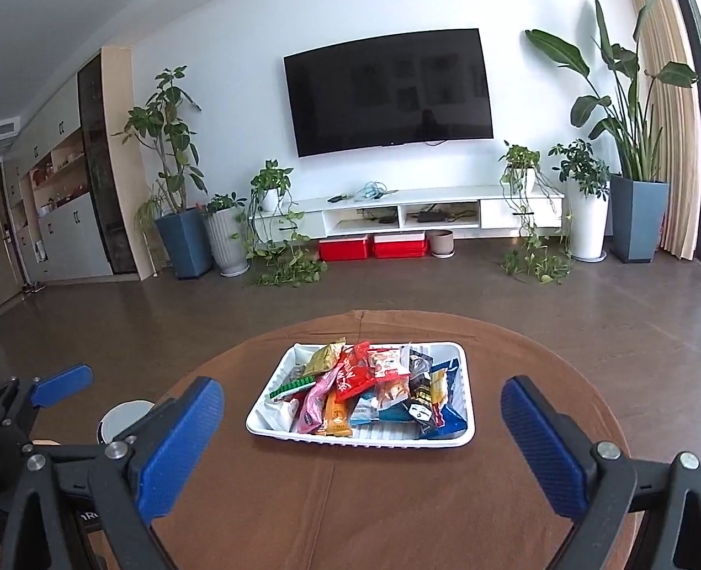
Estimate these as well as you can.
Query: the depth at the spot at pixel (431, 399), in cm? Leave out the unit.
Result: 35.9
Query: What's the depth to the spot at pixel (446, 540), in cm? Leave out the unit.
Result: 22.4
Query: Quick one: how much further out is the orange bar at (335, 412) than the brown cloth at (371, 506), in cm? Leave out the unit.
Result: 9.1
Query: is the red packet at (352, 379) nearer to camera compared to the white ribbed tray at (449, 357)
(Y/N)
Result: Y
Query: Work out how far the spot at pixel (174, 241) is from the camera's viewpoint. Measure in cm. Leave out the unit.
Result: 219.6
Query: Need the farther of the spot at pixel (636, 339) and the spot at pixel (404, 244) from the camera.
Result: spot at pixel (404, 244)
Query: Which is farther out, the spot at pixel (574, 109) or the spot at pixel (361, 265)?
Result: spot at pixel (361, 265)
